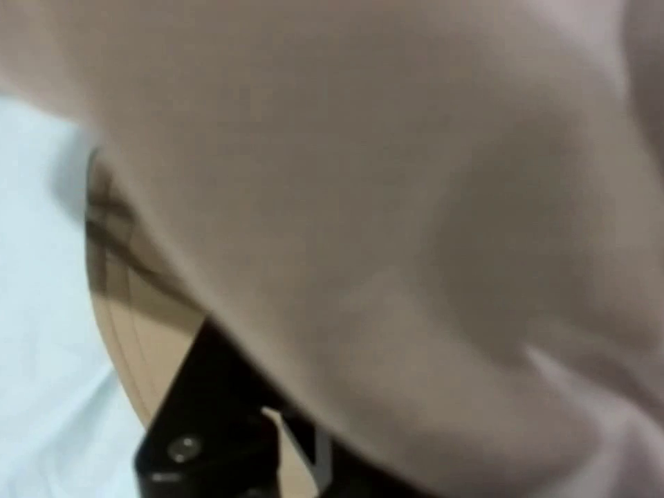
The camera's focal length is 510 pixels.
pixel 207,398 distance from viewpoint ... 10 cm
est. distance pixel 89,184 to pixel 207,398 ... 9 cm
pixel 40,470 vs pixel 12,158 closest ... Pixel 12,158
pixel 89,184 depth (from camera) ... 16 cm
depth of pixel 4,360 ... 20 cm
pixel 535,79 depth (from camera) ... 15 cm
